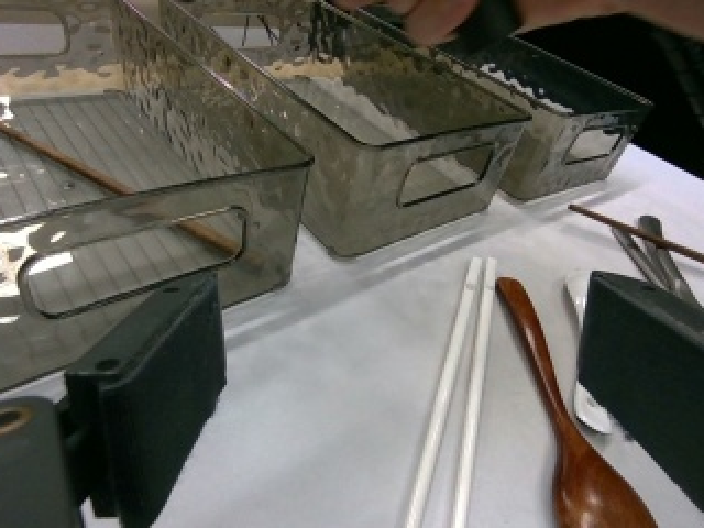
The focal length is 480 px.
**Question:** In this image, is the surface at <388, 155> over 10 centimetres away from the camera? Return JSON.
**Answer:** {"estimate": true}

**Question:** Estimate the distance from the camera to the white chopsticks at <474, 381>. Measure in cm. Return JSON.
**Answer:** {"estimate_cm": 22.9}

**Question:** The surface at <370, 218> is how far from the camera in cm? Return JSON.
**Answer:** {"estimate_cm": 26.9}

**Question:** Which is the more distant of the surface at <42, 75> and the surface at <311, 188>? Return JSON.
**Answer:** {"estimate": "surface at <42, 75>"}

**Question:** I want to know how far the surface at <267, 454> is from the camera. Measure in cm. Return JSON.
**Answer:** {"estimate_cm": 18.5}

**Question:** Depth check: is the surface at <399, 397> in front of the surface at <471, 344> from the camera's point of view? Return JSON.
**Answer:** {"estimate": true}

